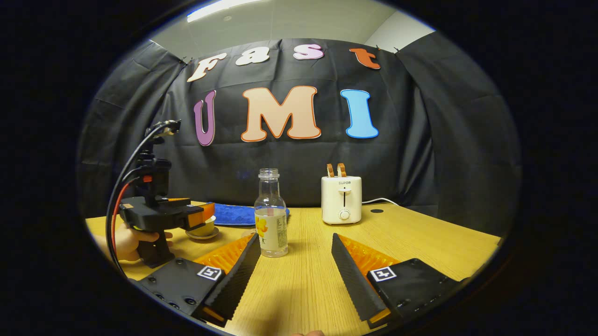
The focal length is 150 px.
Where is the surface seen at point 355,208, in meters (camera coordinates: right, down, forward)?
(0.173, 0.130, 0.424)

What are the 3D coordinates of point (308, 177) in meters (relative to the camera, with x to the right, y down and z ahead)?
(0.036, 0.031, 0.674)

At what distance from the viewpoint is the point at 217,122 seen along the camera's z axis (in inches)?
25.65

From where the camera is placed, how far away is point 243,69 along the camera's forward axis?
0.639 meters

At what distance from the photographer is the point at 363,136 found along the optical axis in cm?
63.7

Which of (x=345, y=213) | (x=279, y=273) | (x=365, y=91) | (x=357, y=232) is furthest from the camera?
(x=365, y=91)

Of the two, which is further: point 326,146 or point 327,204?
point 326,146

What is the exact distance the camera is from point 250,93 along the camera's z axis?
2.098 ft

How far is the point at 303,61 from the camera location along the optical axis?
2.106 feet

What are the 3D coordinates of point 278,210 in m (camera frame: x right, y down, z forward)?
(-0.039, 0.081, 0.259)

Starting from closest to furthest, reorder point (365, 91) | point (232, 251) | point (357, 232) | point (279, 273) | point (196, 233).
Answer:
point (232, 251) → point (279, 273) → point (196, 233) → point (357, 232) → point (365, 91)

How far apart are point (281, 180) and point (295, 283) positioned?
21.40 inches

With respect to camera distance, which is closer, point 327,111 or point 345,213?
point 345,213

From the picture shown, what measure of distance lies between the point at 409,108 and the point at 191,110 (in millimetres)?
1304

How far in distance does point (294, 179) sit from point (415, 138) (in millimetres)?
690

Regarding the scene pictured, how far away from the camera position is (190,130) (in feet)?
2.201

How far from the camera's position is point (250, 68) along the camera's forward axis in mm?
638

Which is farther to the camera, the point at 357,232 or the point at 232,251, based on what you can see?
the point at 357,232

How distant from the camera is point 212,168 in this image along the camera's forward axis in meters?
0.684

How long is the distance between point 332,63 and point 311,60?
12.3 cm

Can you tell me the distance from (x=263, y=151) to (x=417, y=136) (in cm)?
80.9

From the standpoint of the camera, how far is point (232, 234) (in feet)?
1.175

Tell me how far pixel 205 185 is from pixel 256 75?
74.9cm
